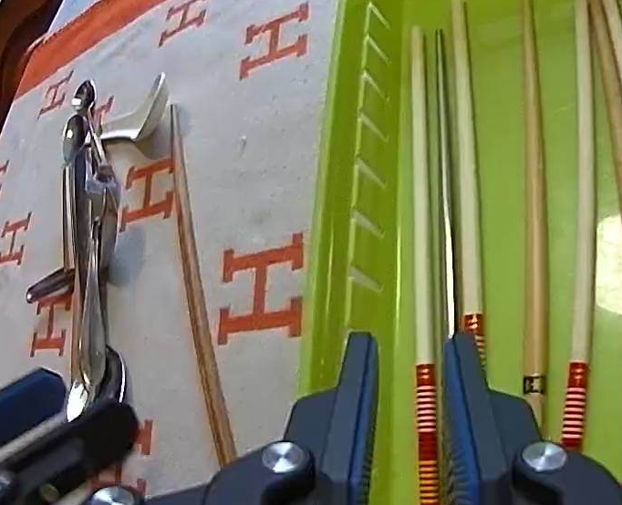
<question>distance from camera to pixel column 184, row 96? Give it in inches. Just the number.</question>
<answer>13.0</answer>
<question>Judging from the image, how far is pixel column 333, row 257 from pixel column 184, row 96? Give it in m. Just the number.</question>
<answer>0.203</answer>
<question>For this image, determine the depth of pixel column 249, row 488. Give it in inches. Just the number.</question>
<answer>3.0</answer>
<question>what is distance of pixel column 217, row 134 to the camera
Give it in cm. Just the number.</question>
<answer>29.5</answer>
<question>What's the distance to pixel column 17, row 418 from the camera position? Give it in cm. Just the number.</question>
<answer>17.2</answer>
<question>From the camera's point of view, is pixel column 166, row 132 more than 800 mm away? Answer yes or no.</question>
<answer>no</answer>
